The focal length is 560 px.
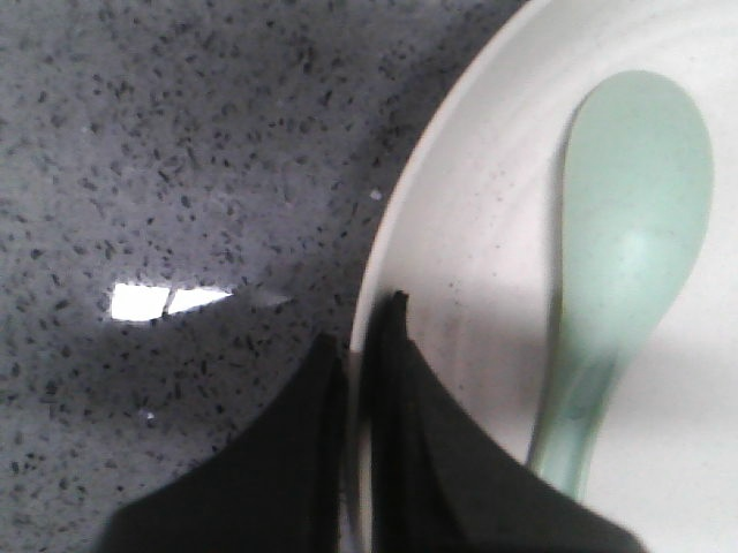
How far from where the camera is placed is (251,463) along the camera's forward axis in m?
0.07

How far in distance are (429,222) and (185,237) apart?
0.06 m

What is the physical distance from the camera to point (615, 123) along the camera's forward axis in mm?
141

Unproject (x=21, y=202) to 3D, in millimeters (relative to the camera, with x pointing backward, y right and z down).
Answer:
(-132, -81, -11)

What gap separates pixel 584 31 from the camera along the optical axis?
0.424 feet

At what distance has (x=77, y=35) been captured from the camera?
131 millimetres

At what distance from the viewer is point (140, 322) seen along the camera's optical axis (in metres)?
0.14

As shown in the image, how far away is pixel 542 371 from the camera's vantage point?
0.487 ft

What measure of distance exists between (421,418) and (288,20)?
0.324 feet

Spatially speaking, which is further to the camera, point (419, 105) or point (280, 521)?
point (419, 105)

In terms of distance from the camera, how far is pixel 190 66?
0.440ft

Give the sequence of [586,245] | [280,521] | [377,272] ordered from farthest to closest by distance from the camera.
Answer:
[586,245]
[377,272]
[280,521]

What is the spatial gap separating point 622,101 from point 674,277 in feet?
0.15

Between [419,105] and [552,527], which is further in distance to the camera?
[419,105]

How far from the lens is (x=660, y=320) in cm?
15.2

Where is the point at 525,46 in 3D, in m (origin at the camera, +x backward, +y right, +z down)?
(-0.123, 0.034, -0.044)

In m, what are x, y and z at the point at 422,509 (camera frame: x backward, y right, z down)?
(-0.067, 0.006, 0.030)

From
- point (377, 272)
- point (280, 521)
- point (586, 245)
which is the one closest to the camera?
point (280, 521)

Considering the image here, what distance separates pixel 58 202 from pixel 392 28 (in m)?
0.09

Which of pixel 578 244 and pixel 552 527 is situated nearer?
pixel 552 527

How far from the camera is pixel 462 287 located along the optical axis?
14.2 cm

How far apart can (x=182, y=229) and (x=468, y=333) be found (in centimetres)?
7.5

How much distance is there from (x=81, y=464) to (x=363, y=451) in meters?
0.07
